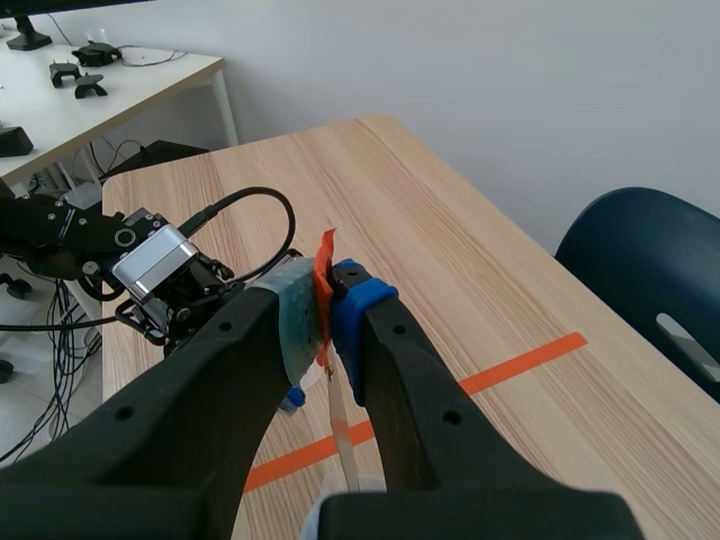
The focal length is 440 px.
Euclidean distance the surface at [34, 102] to the surface at [164, 63]: 0.35 m
the surface at [676, 483] ↔ the surface at [38, 440] distance: 1.55 m
the surface at [676, 483] vs the surface at [167, 185] closest: The surface at [676, 483]
distance from the surface at [55, 36] to the surface at [167, 185]: 1.14 m
